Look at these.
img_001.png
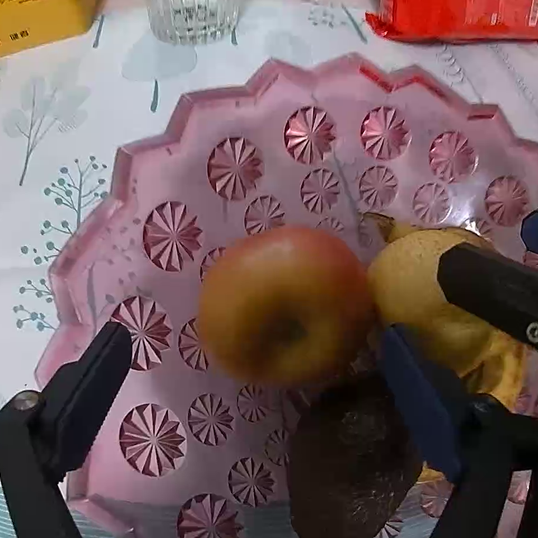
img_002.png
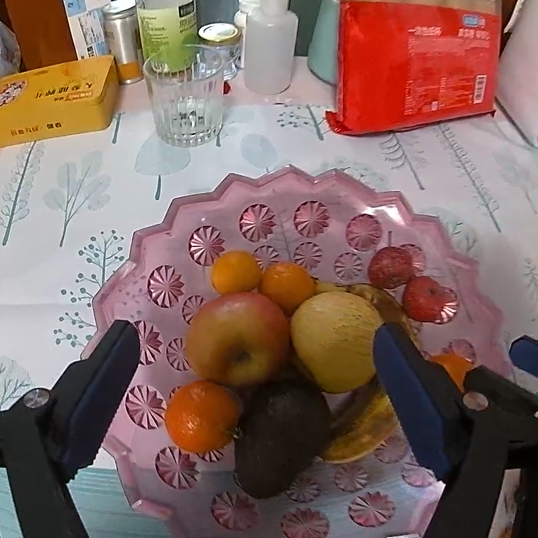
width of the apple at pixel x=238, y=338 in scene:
65 mm
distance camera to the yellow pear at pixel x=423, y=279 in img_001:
122 mm
